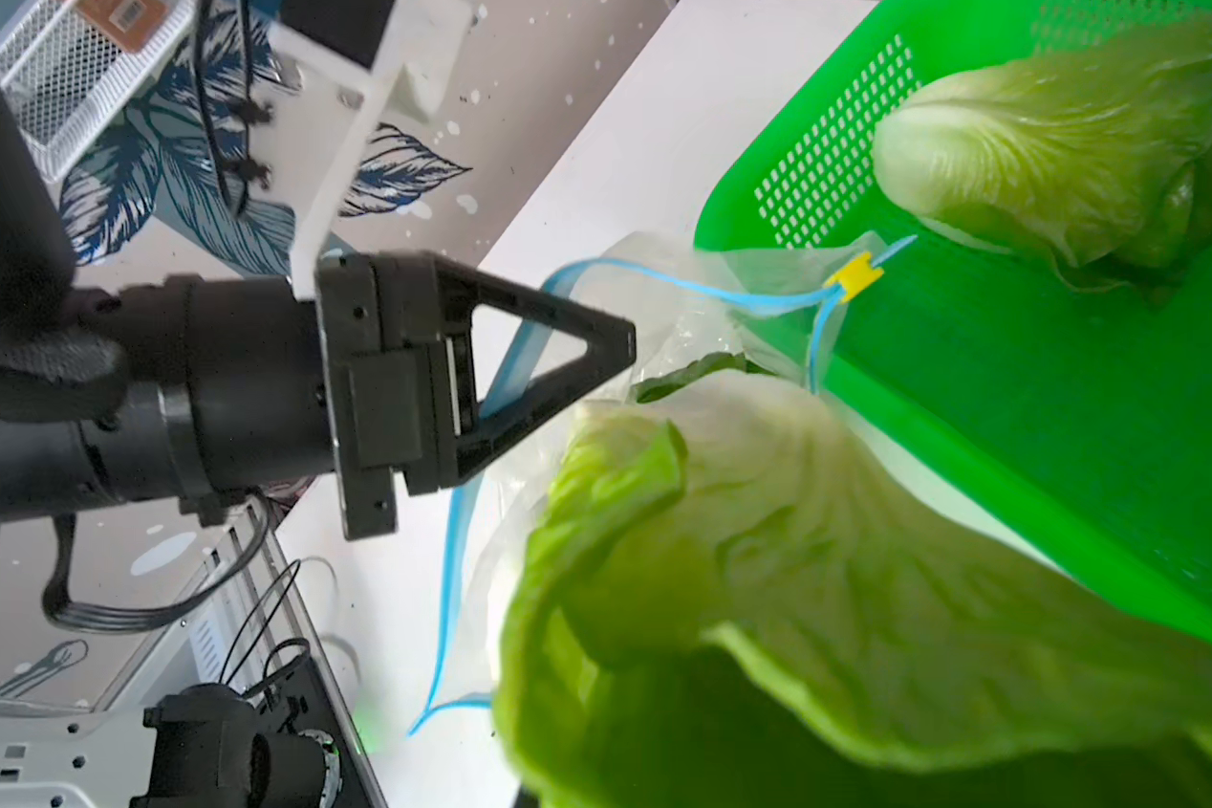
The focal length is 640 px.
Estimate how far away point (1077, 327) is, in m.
0.360
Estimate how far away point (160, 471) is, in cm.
16.7
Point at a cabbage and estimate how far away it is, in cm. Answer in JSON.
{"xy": [1075, 155], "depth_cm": 31.1}
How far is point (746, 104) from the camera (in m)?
0.575
